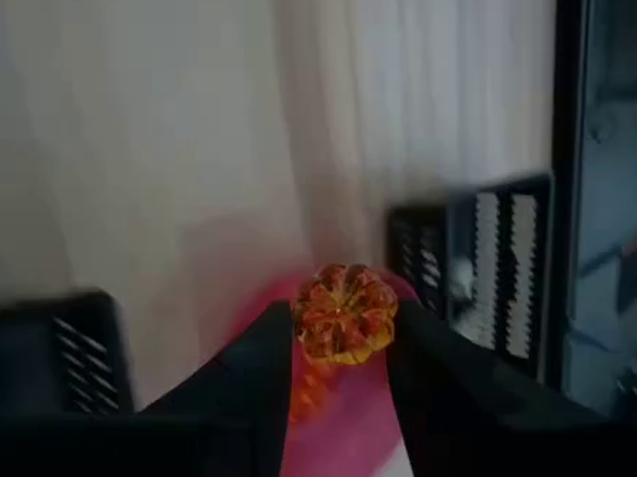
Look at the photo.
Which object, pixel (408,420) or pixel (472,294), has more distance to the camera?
pixel (472,294)

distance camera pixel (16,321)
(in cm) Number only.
16.4

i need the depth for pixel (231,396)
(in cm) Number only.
6.3

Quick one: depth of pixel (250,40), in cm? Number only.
21.2

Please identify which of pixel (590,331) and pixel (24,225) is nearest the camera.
pixel (24,225)

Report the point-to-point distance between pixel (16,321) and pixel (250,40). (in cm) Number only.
15.3

